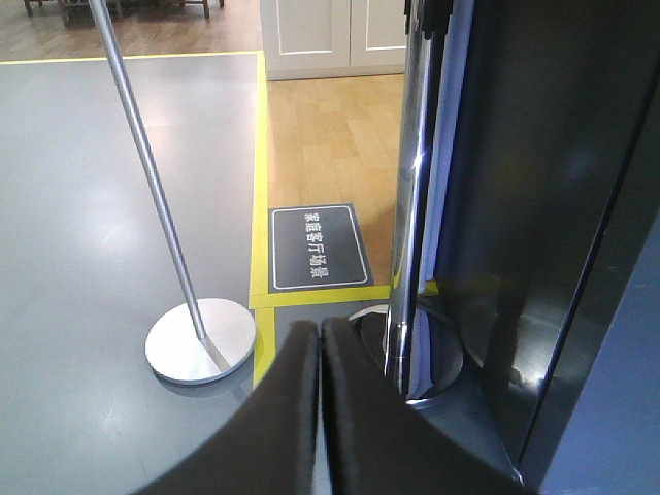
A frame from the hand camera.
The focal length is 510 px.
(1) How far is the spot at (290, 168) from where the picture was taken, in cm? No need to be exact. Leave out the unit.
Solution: 210
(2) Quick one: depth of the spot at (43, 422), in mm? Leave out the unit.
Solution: 1165
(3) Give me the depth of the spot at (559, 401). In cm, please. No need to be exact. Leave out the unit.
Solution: 80
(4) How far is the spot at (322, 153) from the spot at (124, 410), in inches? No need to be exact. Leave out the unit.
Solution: 53
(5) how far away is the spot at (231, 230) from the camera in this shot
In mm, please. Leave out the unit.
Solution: 1752
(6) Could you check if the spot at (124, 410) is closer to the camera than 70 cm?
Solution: No
